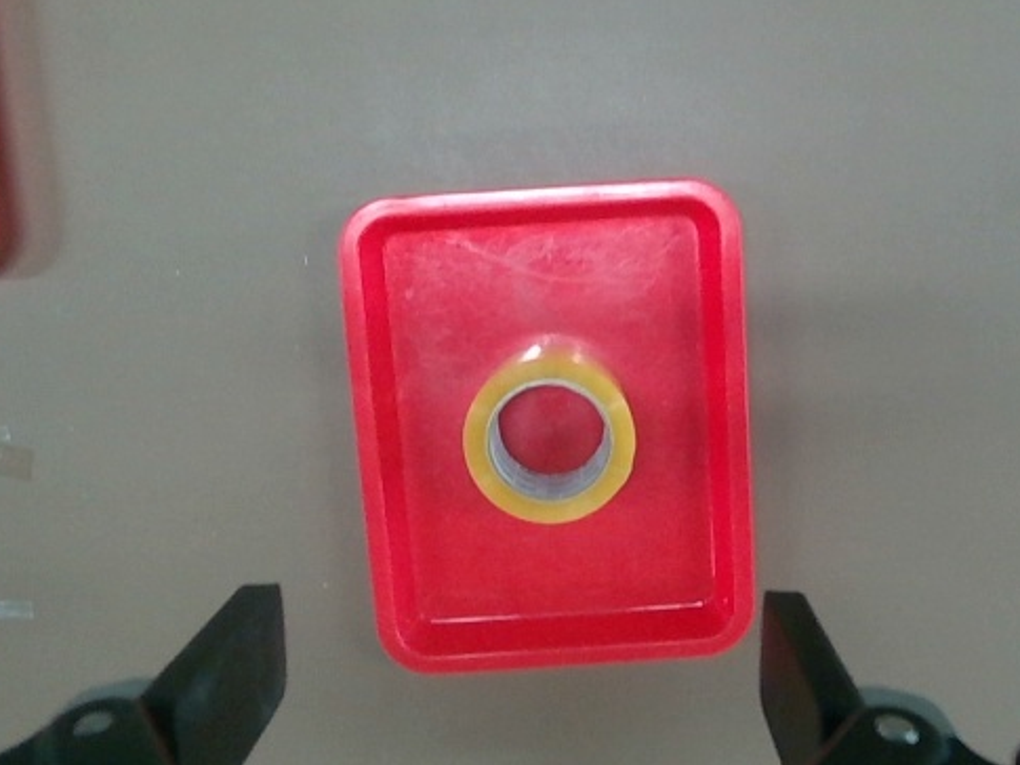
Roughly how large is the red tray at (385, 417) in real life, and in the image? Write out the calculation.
Real size ≈ 33.3 cm
Edge pixels: (536, 189), (567, 665)
Apparent size = √((567 − 536)² + (665 − 189)²) = 477 px
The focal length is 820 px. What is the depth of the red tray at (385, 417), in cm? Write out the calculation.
Distance from the camera = focal length × real size ÷ apparent size = 820 × 33.3 ÷ 477 = 57.2 cm
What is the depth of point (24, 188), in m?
0.555
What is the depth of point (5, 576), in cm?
59.0
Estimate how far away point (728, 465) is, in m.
0.561
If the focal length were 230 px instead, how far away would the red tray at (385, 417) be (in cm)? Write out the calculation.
Distance from the camera = focal length × real size ÷ apparent size = 230 × 33.3 ÷ 477 = 16.1 cm
